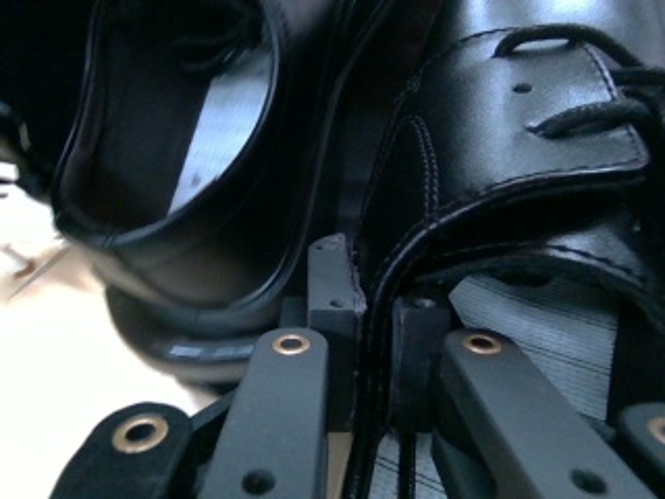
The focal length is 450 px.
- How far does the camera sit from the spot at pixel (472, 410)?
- about 6.2 cm
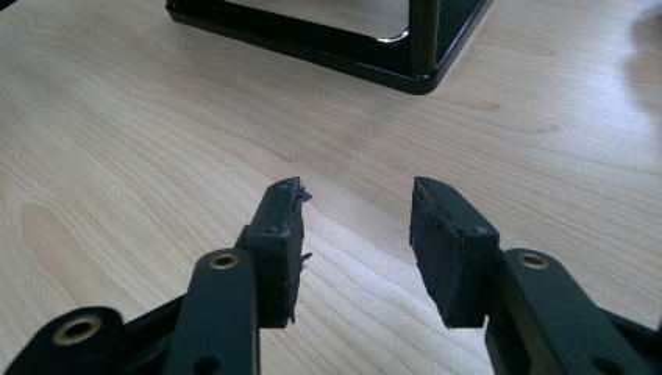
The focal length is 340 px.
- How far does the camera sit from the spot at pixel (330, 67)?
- about 24.5 cm
